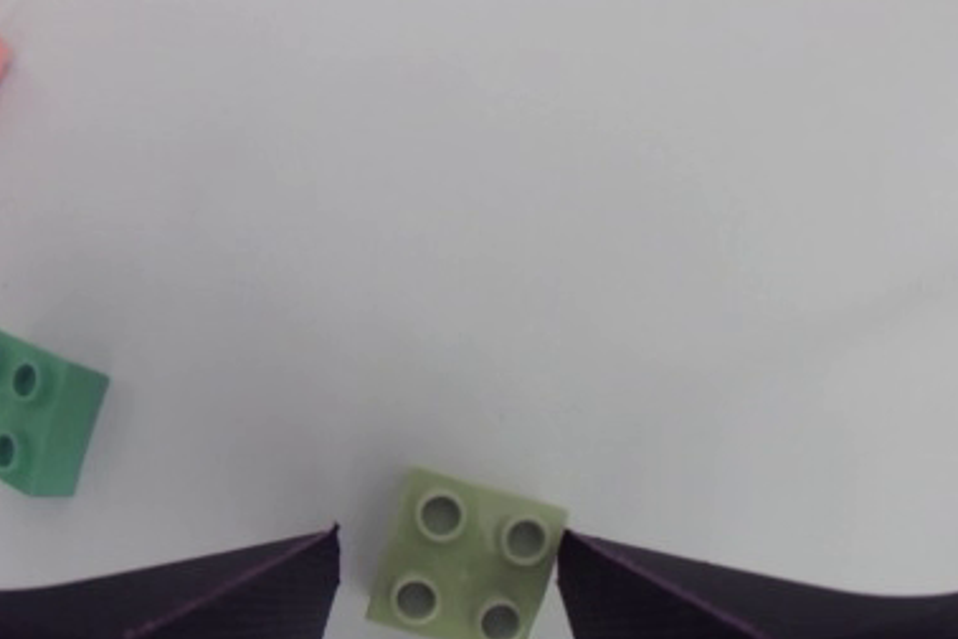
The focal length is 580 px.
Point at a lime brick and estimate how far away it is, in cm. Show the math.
Pixel: (472, 556)
Opposite edges: (389, 542), (545, 587)
Apparent size = sqrt((545 - 389)**2 + (587 - 542)**2) = 162 px
True size ~ 3.0 cm
Depth = focal length * true size / apparent size = 580 * 3.0 / 162 = 10.7 cm
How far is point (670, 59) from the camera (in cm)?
14.6
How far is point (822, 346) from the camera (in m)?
0.137
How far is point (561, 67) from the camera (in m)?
0.142
